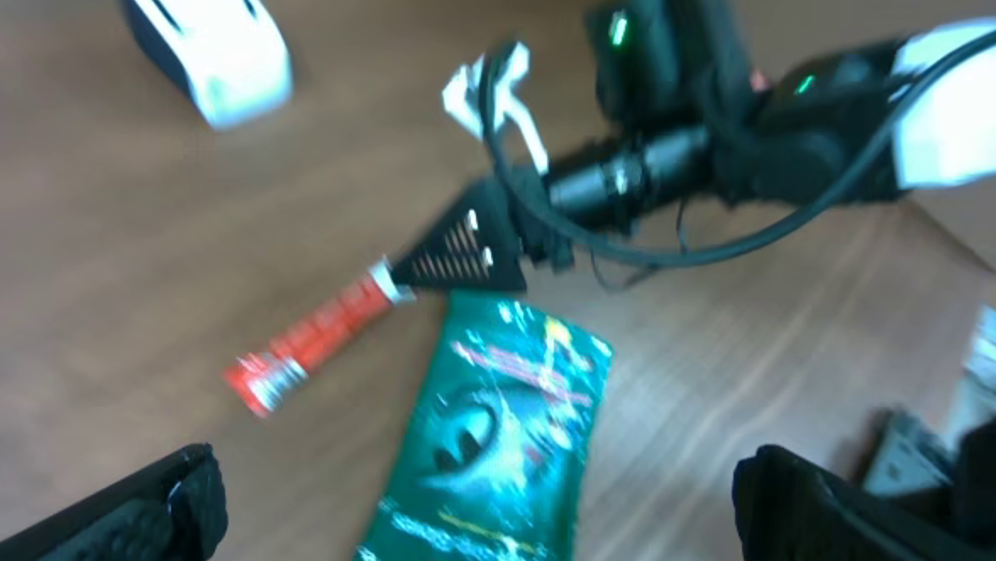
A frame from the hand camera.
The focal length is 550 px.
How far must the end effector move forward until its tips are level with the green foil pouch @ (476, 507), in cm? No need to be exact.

18 cm

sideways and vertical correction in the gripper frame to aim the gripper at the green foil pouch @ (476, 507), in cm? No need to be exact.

1 cm left, 21 cm down

